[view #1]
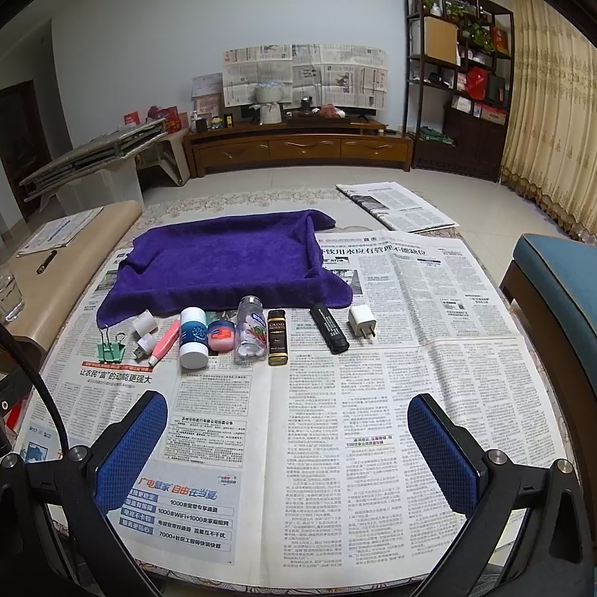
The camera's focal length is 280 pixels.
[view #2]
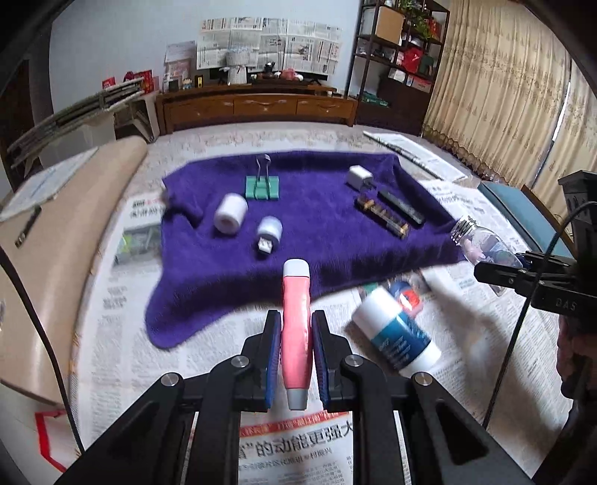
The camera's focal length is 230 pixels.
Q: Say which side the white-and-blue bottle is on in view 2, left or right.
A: Right
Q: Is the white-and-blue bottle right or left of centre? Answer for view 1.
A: Left
